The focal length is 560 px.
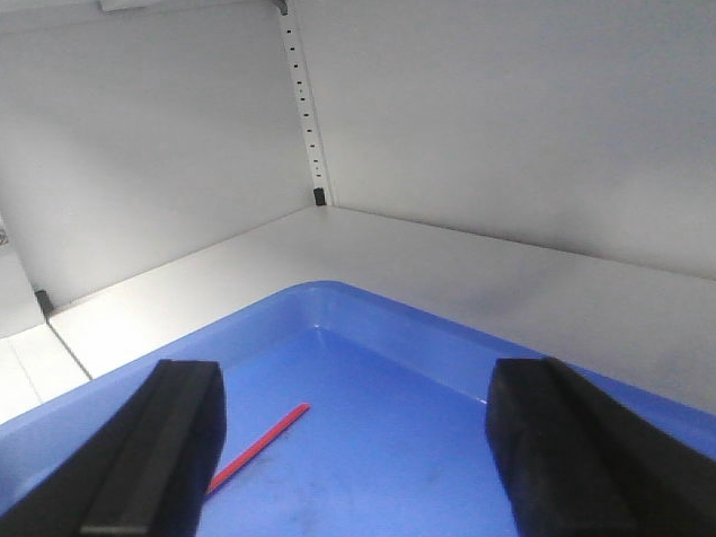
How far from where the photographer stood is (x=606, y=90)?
1.306 ft

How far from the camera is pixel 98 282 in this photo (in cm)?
58.7

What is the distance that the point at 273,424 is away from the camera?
325mm

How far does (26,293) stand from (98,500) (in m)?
0.519

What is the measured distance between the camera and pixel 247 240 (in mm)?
653

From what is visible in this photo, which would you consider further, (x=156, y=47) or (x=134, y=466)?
(x=156, y=47)

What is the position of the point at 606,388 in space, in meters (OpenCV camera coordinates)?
(0.117, 0.056, 0.265)

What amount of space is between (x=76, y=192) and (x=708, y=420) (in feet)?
1.809

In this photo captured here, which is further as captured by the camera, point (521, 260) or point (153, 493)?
point (521, 260)

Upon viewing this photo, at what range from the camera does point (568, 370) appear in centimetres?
10.9

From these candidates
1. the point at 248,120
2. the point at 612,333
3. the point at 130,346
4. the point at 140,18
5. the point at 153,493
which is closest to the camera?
the point at 153,493

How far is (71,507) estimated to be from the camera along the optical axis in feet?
0.258

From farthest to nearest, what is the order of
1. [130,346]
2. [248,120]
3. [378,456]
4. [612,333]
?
[248,120]
[130,346]
[612,333]
[378,456]

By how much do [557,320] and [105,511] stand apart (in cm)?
34.4

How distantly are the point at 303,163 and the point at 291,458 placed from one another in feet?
1.585

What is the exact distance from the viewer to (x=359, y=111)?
615 millimetres

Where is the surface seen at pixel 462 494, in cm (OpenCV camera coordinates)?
(4.7, 10.2, 25.6)

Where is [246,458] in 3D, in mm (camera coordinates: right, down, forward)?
(-59, 100, 299)

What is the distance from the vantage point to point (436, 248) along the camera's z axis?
525 mm

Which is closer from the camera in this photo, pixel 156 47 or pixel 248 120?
pixel 156 47

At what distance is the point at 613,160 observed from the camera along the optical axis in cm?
41.3

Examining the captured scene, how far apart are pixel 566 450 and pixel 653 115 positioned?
0.366 meters

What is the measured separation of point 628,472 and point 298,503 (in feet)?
0.716
